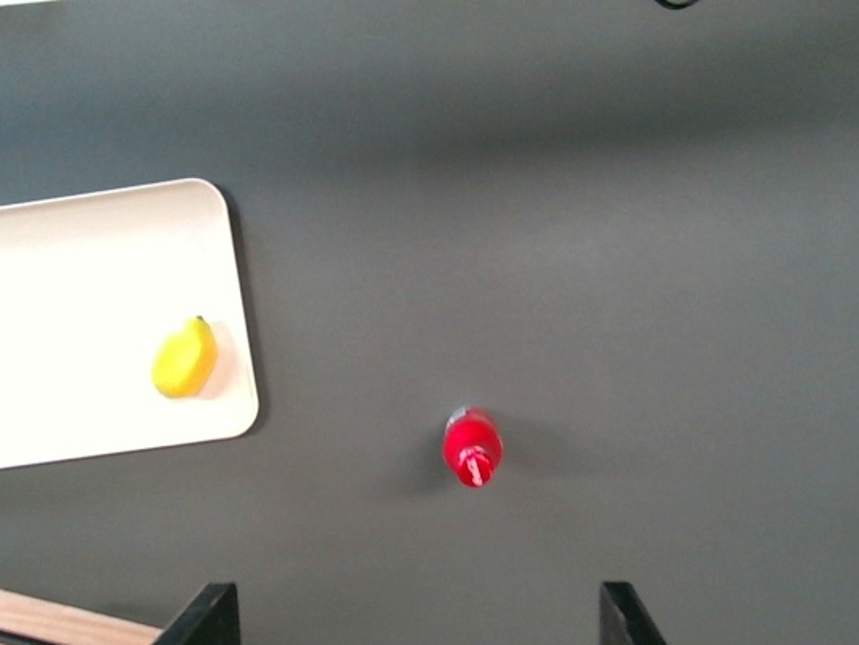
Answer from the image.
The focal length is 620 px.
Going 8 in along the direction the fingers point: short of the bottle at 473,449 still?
yes
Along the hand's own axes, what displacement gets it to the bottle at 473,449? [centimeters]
2.7 cm right, 5.2 cm down, 37.0 cm forward
